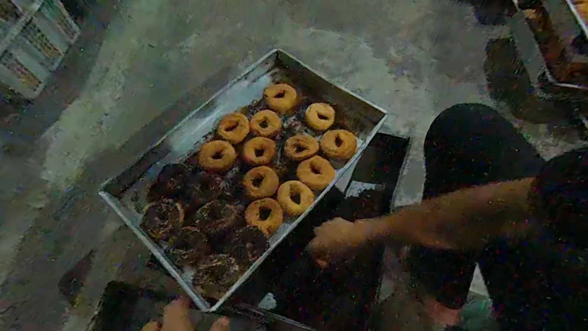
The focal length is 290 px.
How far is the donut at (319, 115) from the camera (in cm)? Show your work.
Opposite edges: (304, 116), (335, 116)
Actual size ≈ 8.5 cm
Size in pixels = 335 − 304 = 31 px
Distance = focal length × actual size / size in pixels = 290 × 8.5 / 31 = 79.5 cm
